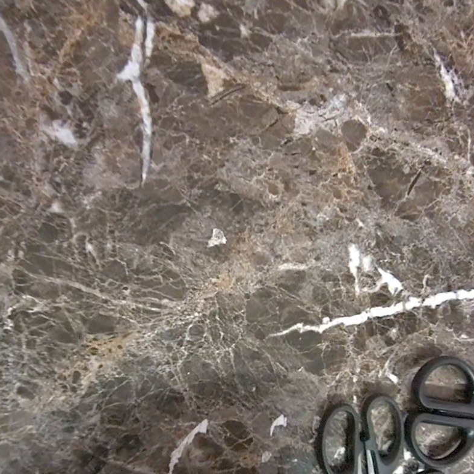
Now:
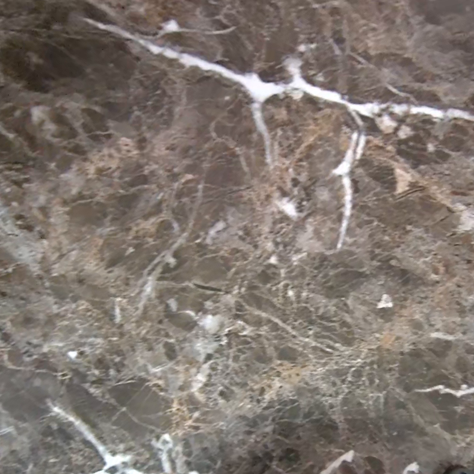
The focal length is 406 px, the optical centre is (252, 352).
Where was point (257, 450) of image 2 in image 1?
[85, 447]
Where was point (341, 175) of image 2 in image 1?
[131, 81]
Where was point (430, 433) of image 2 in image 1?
[295, 380]
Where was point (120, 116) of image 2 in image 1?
out of view
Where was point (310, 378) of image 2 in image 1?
[136, 348]
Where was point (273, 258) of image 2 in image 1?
[55, 206]
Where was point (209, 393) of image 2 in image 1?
[3, 394]
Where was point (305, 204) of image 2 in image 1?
[86, 126]
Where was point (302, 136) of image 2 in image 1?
[64, 30]
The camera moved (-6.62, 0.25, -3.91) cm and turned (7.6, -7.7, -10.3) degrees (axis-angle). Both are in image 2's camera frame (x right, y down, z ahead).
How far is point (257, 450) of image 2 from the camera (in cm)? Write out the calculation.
Match in image 1: (85, 447)
Lens distortion: small, but non-square pixels can throw off triangulation
Depth by eye: about 23.9 cm
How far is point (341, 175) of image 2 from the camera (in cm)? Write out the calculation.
Match in image 1: (131, 81)
Lens distortion: small, but non-square pixels can throw off triangulation
Depth by eye: about 25.2 cm
